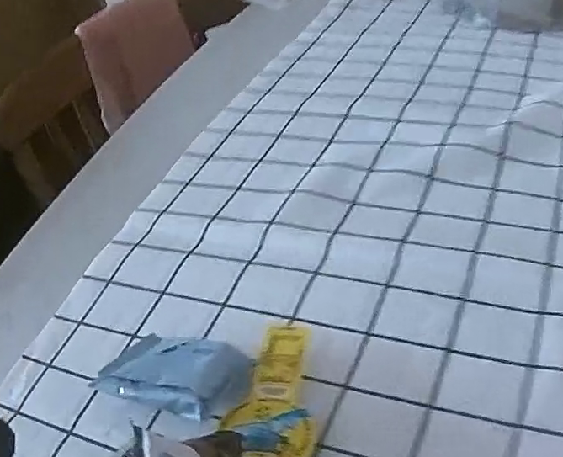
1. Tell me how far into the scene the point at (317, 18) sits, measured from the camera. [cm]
74.6 centimetres
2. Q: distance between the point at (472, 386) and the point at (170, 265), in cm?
22.5 centimetres
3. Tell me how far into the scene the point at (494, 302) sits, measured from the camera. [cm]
35.3 centimetres
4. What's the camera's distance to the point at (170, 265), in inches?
17.2 inches
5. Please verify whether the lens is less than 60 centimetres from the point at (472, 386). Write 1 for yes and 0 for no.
1
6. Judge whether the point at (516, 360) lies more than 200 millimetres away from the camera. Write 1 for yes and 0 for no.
1
